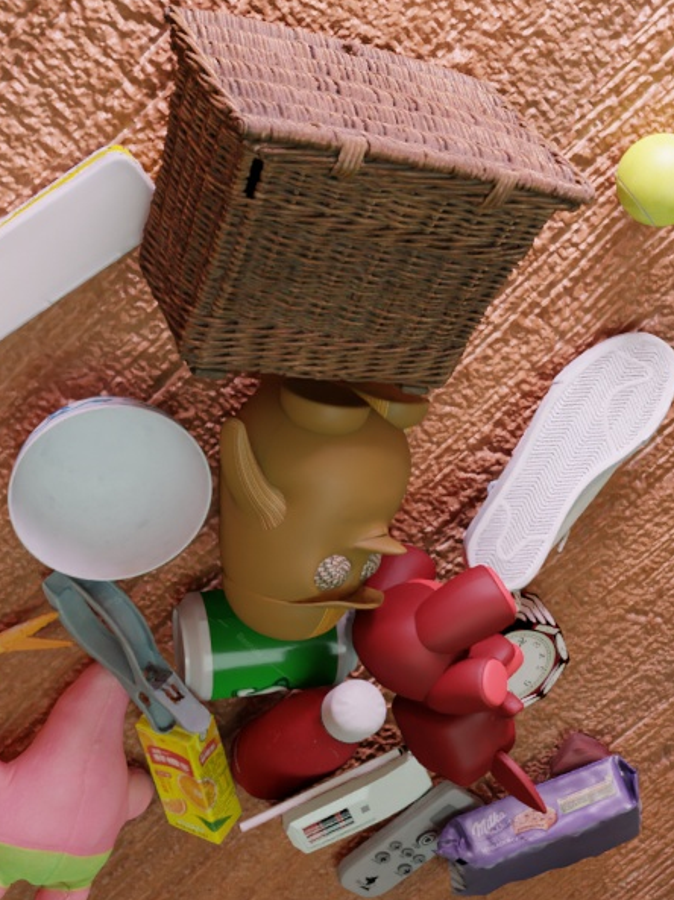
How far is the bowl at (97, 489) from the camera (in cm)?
101.5
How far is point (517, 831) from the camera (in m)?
1.295
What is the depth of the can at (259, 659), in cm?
112.5
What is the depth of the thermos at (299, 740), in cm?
111.7
